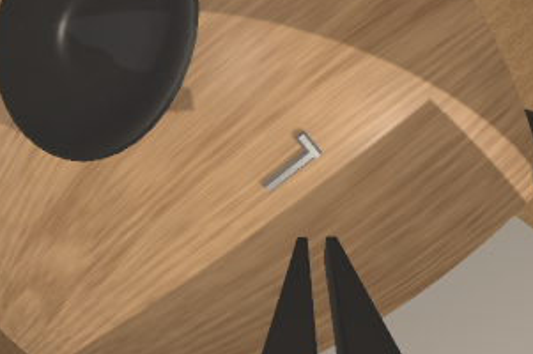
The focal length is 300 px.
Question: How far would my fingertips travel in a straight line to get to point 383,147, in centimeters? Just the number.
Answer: 13.7

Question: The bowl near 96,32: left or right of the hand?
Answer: left

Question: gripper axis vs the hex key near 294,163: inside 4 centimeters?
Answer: yes

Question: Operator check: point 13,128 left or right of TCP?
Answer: left

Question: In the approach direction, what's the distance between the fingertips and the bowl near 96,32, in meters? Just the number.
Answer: 0.125

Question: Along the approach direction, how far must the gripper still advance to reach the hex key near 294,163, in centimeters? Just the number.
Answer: 10.7

